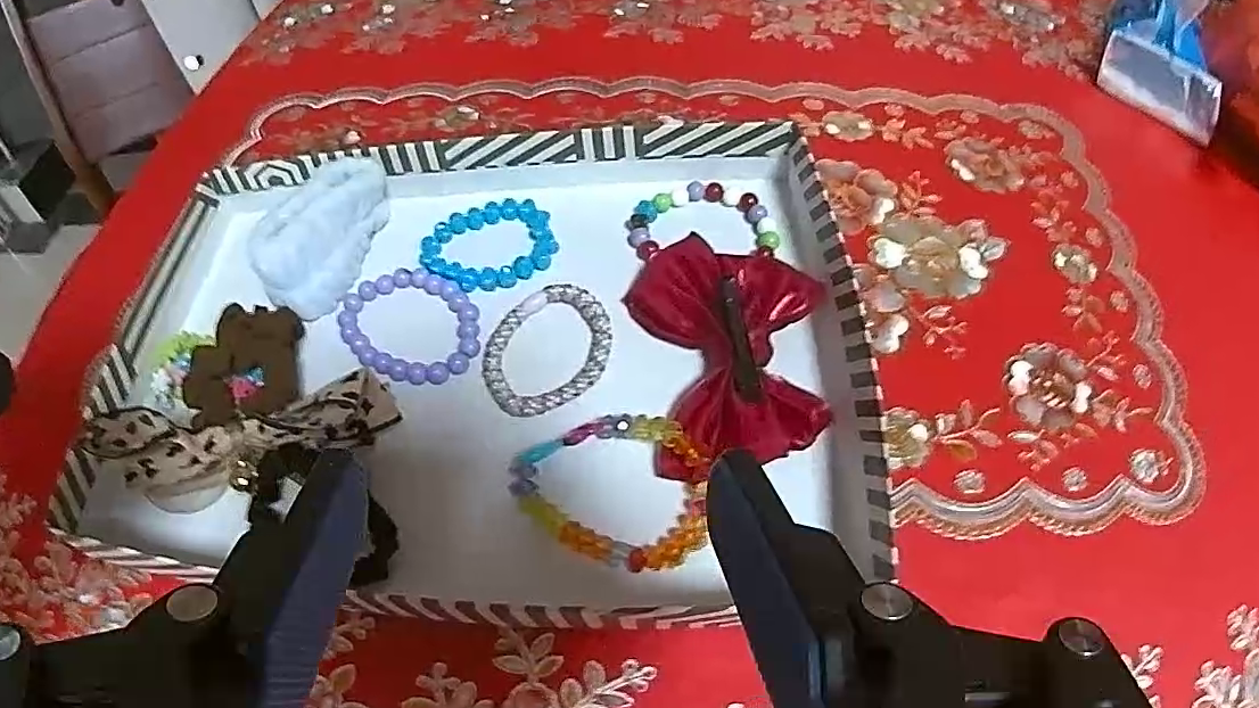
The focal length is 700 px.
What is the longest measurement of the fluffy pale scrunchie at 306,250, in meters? 0.086 meters
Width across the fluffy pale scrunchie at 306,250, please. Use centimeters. 5.1 centimeters
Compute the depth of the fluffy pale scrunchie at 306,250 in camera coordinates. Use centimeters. 31.2 centimeters
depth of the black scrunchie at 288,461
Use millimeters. 269 millimeters
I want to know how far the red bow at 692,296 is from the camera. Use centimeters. 28.5 centimeters
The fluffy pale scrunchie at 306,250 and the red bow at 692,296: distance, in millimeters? 173 millimeters
